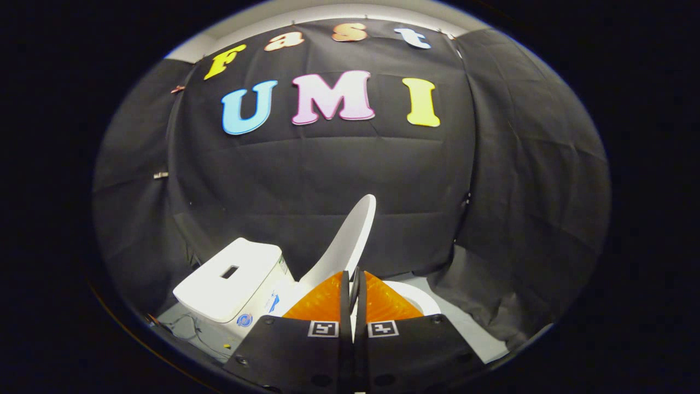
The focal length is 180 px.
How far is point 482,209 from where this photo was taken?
30.53 inches

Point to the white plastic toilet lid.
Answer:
(350, 241)

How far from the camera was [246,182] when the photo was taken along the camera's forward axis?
0.813m

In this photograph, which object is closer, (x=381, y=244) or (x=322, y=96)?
(x=322, y=96)

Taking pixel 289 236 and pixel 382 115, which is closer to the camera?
pixel 382 115

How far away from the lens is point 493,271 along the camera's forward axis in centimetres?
67.3

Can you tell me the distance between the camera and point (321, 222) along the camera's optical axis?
0.920 meters

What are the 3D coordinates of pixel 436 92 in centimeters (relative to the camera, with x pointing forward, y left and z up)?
(66.1, -41.9, 63.4)

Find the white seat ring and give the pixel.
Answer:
[421,298]

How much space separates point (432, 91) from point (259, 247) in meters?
1.130

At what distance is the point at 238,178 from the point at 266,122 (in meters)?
0.374

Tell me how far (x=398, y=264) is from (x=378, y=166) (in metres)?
0.715

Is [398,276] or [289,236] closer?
[289,236]

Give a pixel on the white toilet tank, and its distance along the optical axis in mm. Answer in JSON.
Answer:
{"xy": [229, 279], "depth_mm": 338}

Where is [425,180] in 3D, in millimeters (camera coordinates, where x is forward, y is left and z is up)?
(845, -357, 115)

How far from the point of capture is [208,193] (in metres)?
0.792

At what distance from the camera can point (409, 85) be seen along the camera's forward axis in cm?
65.3

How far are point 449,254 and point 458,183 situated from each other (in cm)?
60.4

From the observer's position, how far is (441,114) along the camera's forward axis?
2.316 feet

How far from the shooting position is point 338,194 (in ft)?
2.829
